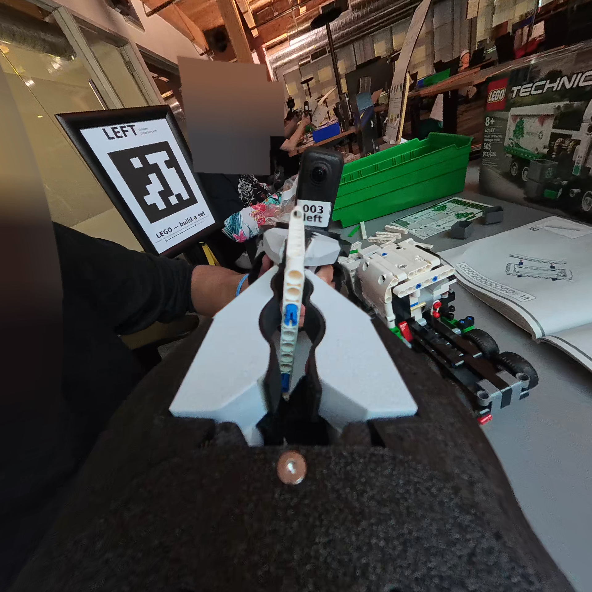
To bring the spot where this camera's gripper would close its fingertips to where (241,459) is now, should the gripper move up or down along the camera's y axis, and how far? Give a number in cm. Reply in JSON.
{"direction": "down", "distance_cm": 4.9}

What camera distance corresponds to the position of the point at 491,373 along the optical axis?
0.19 m

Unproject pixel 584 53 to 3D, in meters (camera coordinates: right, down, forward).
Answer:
(0.325, -0.273, 0.280)

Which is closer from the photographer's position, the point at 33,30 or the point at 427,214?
the point at 427,214

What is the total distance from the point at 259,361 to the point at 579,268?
14.33 inches

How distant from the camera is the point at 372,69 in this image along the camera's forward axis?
14.978 ft

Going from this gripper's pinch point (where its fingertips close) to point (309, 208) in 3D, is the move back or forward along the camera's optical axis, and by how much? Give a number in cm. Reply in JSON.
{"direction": "forward", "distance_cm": 13.4}

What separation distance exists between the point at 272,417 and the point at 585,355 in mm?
259

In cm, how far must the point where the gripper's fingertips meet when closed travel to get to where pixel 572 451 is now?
21.9

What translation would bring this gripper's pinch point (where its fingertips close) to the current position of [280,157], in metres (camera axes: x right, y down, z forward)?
(-0.165, -1.488, 2.548)

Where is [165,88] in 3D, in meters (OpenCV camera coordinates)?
(-2.199, -3.484, 4.173)

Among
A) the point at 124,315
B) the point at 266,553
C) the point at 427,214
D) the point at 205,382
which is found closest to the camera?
the point at 266,553

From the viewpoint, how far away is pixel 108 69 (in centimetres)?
276.5

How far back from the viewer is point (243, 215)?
3.181 ft

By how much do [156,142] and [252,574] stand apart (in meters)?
0.75

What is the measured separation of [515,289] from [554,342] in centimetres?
7.4

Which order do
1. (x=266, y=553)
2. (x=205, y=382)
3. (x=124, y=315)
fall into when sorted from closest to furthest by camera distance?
(x=266, y=553), (x=205, y=382), (x=124, y=315)

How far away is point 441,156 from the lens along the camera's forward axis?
491 mm

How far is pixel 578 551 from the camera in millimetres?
133

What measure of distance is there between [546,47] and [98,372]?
599.4cm

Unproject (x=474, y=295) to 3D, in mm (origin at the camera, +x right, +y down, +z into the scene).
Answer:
(214, -1, 299)

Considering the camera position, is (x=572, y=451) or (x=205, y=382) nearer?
(x=205, y=382)

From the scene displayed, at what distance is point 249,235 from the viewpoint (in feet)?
3.33

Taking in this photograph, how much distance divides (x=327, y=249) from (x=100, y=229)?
2.80m

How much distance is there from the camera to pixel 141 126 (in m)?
0.56

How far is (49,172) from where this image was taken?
196.8 cm

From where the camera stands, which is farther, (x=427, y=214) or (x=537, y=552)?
(x=427, y=214)
